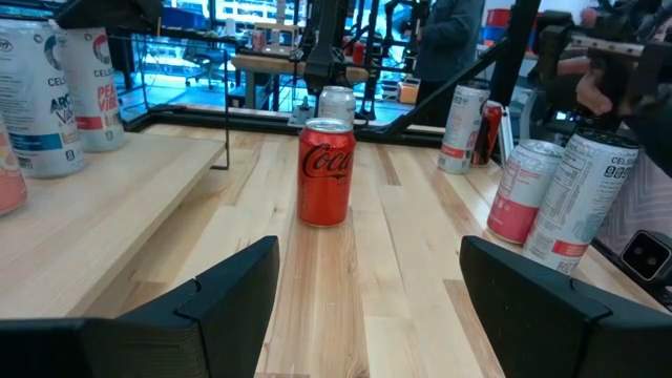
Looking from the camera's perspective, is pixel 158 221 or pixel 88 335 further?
pixel 158 221

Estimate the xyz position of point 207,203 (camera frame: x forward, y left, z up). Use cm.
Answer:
(44.1, 17.2, -1.4)

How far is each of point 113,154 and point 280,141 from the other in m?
0.32

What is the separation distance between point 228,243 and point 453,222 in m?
0.29

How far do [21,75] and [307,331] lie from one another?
35.3 centimetres

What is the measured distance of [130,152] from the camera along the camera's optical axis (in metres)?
0.45

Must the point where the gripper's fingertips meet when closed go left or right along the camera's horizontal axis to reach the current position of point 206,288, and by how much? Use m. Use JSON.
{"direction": "left", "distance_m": 0.037}

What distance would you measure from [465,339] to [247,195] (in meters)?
0.32

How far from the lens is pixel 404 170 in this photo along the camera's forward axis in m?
0.62

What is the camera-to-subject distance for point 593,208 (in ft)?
1.09

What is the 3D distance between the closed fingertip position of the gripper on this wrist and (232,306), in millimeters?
51

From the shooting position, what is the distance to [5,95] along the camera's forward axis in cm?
31.6

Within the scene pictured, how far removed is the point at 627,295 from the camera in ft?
1.20

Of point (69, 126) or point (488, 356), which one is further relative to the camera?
point (69, 126)

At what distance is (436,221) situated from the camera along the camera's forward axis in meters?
0.46

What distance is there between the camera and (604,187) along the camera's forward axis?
0.32 m

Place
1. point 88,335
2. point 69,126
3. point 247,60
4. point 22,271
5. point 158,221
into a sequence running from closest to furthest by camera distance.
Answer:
1. point 88,335
2. point 22,271
3. point 158,221
4. point 69,126
5. point 247,60

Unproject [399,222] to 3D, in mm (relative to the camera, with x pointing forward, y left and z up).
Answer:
(449, -79, -39)

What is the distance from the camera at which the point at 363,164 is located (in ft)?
2.04

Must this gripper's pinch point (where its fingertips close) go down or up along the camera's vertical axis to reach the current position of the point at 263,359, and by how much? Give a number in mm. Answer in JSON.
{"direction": "down", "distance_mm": 103}

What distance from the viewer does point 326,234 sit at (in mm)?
405

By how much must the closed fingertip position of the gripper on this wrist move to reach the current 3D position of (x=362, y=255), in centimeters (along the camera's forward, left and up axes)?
(26.5, -1.6, -5.1)

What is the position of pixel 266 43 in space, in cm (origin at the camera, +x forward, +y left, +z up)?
(234.9, 50.9, 103.2)

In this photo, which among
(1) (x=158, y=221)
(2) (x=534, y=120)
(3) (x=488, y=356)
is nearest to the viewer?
(3) (x=488, y=356)

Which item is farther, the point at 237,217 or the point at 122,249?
the point at 237,217

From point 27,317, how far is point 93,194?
0.17m

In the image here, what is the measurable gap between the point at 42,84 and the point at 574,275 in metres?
0.60
